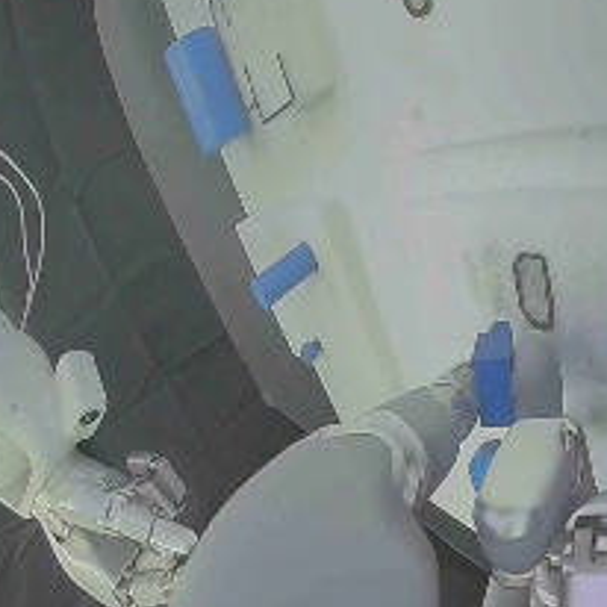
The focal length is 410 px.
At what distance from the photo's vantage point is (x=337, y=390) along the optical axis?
369 millimetres

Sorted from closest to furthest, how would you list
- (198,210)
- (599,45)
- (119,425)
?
(599,45)
(198,210)
(119,425)

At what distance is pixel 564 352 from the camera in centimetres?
11.6

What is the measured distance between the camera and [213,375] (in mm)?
1292

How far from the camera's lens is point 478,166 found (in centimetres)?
12.7

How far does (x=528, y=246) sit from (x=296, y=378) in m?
0.407

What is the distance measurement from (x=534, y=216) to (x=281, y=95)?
0.119 m

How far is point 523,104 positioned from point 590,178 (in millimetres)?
25

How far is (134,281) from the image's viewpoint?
109.7cm

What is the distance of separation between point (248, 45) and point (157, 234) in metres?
1.000

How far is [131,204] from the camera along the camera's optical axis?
3.513 ft

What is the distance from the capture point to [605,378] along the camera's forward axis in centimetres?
10.3

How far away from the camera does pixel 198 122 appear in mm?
258

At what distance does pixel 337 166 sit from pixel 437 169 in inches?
2.72

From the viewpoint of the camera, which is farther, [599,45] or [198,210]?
[198,210]

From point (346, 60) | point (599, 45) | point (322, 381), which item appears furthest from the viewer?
point (322, 381)

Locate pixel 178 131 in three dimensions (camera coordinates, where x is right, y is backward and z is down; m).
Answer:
(-0.138, -0.435, -0.148)

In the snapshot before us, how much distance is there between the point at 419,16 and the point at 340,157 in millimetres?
85

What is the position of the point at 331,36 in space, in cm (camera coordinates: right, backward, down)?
(0.5, -16.6, -9.0)

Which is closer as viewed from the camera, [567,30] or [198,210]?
[567,30]

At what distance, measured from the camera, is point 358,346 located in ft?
0.834

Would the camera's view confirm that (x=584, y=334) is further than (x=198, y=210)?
No

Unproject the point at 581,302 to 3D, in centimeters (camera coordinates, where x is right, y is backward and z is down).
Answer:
(8.2, -10.2, -0.5)
